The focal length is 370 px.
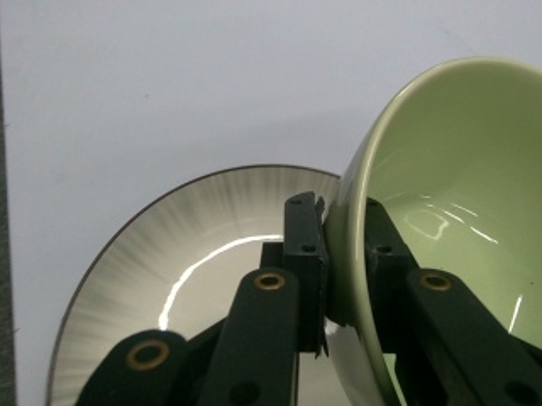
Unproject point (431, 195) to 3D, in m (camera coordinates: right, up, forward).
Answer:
(0.062, 0.003, 0.138)

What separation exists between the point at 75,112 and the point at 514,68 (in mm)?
237

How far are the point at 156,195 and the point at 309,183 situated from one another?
0.287 ft

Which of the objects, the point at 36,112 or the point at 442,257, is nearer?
the point at 442,257

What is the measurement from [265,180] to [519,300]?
125 mm

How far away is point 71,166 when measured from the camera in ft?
0.714

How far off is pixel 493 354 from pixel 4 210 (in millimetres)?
965

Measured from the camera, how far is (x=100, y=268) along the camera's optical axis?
16.7 cm

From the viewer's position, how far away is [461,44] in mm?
319

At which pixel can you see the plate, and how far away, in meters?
(188, 254), 0.189 meters

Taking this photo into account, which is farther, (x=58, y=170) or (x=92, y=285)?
(x=58, y=170)

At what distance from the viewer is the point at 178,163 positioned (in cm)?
22.6

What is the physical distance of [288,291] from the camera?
6.8 cm

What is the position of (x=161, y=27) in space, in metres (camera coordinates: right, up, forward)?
(-0.082, 0.133, 0.283)

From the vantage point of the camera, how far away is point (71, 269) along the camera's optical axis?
19.1 cm

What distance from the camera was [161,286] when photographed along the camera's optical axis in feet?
0.600

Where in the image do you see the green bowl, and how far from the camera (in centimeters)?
(485, 195), 12.6 centimeters

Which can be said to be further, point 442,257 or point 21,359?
point 21,359

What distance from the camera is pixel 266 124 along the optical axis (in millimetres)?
249
